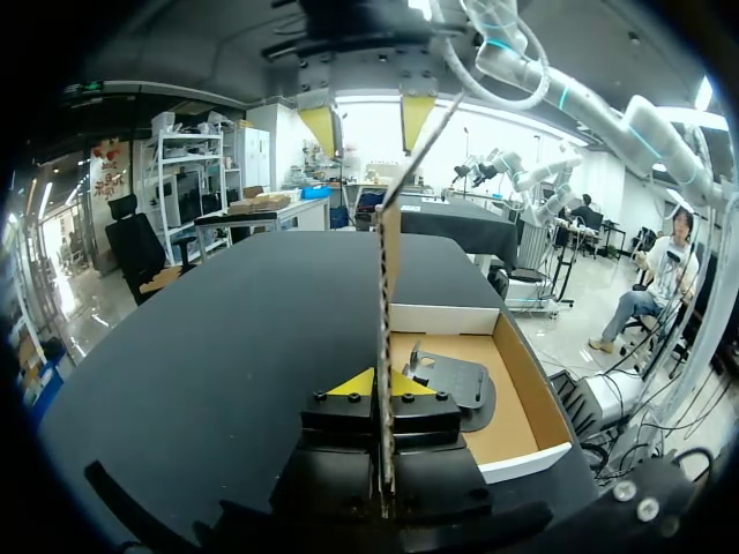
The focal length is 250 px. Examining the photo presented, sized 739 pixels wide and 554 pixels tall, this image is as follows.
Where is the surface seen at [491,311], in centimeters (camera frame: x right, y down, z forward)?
(14.2, 3.3, 28.9)

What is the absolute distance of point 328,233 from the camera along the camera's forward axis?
29.81 inches

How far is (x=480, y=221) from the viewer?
1.138m

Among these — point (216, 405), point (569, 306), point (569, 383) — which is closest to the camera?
point (216, 405)

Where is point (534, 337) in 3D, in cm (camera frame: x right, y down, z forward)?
(108.6, 37.1, 144.7)

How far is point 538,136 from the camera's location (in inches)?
54.86

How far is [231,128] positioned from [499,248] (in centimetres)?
378.0

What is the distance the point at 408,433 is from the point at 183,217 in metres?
3.204

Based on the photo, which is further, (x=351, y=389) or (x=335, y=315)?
(x=335, y=315)

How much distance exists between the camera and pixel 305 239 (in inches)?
27.46

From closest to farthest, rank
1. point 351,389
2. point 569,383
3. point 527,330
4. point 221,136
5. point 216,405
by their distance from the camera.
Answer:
point 351,389 → point 216,405 → point 569,383 → point 527,330 → point 221,136

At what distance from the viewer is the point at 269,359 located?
253 mm

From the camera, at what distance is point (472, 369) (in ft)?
0.745

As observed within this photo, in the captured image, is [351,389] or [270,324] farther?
[270,324]

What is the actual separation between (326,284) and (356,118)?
4.701 m

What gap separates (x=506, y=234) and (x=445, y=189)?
3.140 m

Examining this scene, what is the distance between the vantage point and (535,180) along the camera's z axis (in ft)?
3.673

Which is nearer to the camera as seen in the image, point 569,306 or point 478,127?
point 569,306

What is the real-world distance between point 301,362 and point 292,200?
5.544 ft

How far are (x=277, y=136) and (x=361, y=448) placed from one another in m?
4.813

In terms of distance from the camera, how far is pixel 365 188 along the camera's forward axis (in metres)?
4.150

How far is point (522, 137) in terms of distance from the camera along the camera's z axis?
352.1 centimetres

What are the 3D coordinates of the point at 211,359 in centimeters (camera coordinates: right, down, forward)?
(-20.8, 9.2, 23.8)
